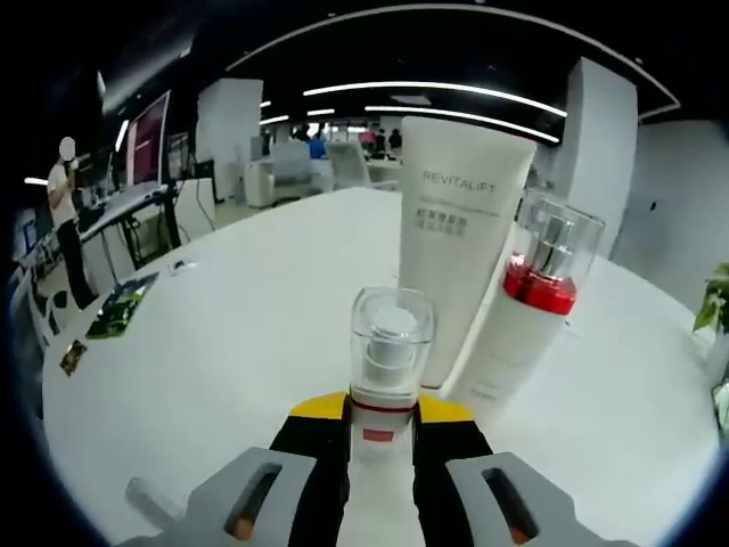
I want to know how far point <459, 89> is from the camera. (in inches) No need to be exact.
approx. 126 inches
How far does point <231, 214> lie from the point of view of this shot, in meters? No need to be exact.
approx. 2.84 meters
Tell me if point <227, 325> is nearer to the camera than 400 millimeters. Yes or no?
yes
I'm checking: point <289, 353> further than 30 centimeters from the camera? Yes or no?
no
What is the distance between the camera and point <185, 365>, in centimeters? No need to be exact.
approx. 17 centimeters
